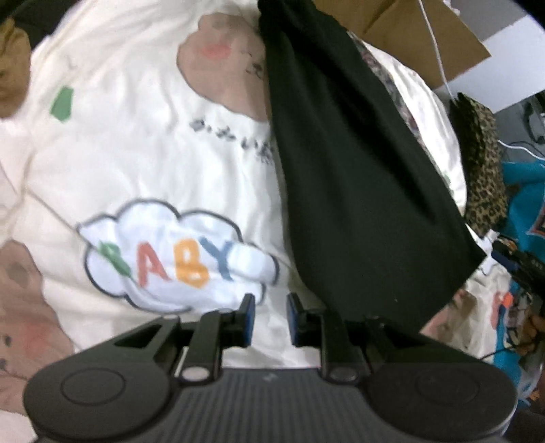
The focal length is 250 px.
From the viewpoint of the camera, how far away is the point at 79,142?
0.187 m

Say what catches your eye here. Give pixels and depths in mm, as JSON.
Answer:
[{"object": "black garment", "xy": [358, 177], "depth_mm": 280}, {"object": "bed sheet", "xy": [143, 164], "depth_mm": 204}]

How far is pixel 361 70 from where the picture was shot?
317 millimetres

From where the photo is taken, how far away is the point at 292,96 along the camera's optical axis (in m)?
0.259

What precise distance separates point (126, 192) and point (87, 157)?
0.202ft

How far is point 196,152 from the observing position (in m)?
0.223

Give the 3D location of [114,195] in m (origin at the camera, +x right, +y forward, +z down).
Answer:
(-0.139, 0.190, -0.037)

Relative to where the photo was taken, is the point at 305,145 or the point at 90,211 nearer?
the point at 90,211

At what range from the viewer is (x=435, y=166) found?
1.203 ft

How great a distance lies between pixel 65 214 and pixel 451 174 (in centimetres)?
60.2

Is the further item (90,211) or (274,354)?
(274,354)

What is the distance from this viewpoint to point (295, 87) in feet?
0.854

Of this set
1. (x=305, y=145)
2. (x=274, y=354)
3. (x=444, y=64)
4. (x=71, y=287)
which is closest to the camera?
(x=71, y=287)

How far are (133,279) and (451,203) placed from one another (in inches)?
17.73

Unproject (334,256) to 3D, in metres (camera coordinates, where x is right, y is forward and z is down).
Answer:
(0.064, 0.250, 0.020)

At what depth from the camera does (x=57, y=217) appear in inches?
6.59

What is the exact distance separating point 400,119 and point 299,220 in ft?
0.866

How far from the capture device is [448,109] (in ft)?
1.471
